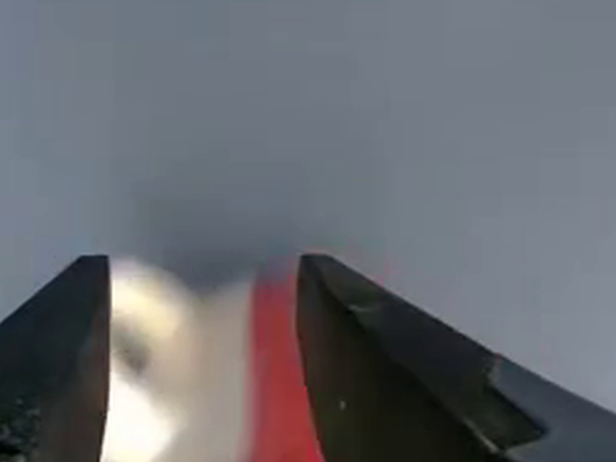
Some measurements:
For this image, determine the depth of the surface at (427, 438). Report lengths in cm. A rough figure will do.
Estimated at 8 cm.

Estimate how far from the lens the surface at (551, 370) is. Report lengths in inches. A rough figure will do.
It's about 11 in away.

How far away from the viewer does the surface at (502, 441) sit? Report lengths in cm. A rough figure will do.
It's roughly 7 cm from the lens.

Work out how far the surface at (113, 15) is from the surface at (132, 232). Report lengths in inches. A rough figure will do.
Close to 3 in.

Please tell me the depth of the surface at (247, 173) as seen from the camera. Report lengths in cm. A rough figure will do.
About 24 cm from the camera.

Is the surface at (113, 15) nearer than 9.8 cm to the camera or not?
no

